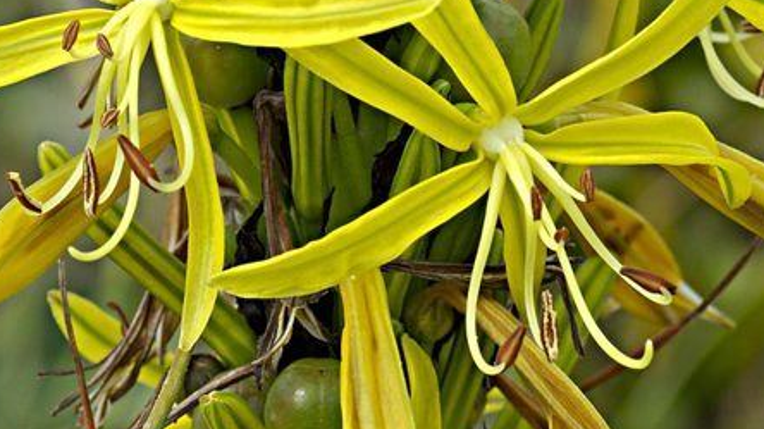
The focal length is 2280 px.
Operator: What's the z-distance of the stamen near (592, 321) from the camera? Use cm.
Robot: That's 23.0cm.
